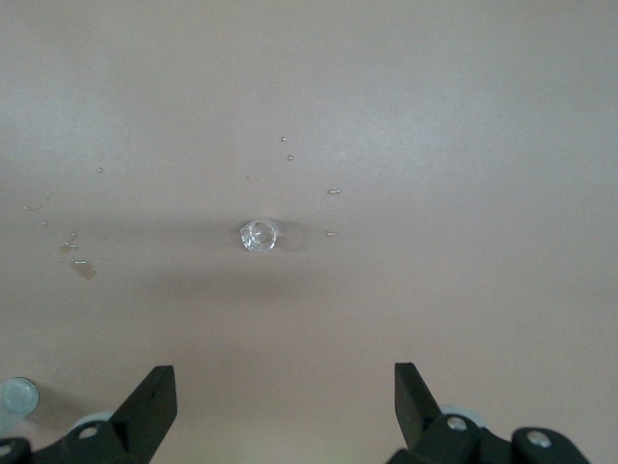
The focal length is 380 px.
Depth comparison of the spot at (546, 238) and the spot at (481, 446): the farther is the spot at (546, 238).
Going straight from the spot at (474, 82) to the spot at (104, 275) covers 67 cm.
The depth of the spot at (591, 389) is 64 cm.
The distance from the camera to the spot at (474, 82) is 57 cm.
